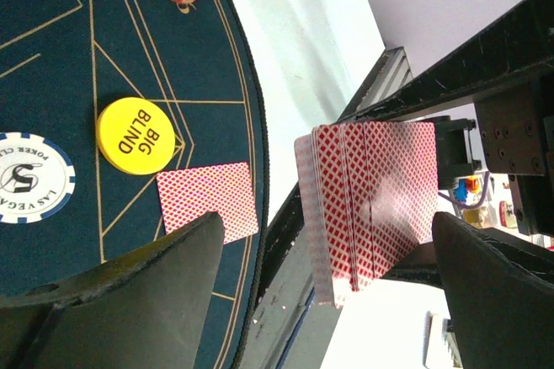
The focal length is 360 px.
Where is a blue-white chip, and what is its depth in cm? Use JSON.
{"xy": [22, 166], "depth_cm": 15.8}
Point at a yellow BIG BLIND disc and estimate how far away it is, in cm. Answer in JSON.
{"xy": [133, 128], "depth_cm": 23.0}
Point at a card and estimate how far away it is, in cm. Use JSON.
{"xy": [205, 189], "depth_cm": 27.9}
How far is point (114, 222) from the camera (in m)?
0.219
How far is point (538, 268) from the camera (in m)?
0.087
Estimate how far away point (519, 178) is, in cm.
16.9
